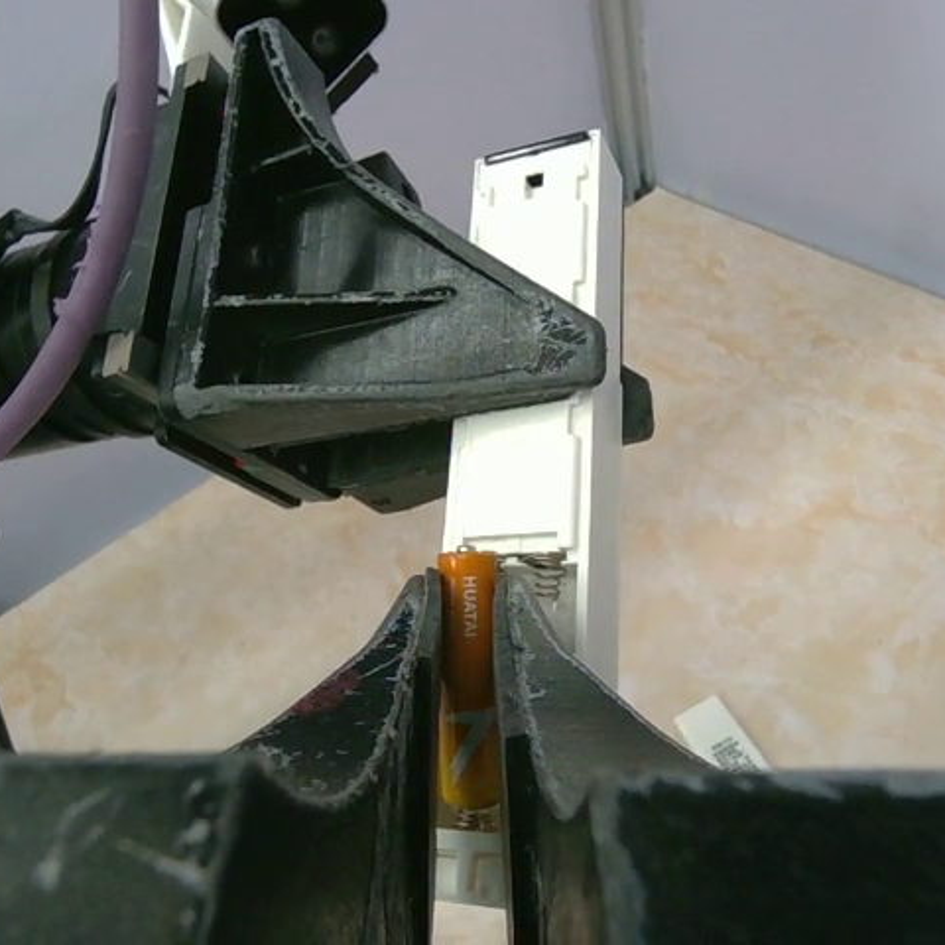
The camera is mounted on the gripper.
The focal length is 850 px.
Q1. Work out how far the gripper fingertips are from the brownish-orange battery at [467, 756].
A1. Around 0.03 m to the brownish-orange battery at [467, 756].

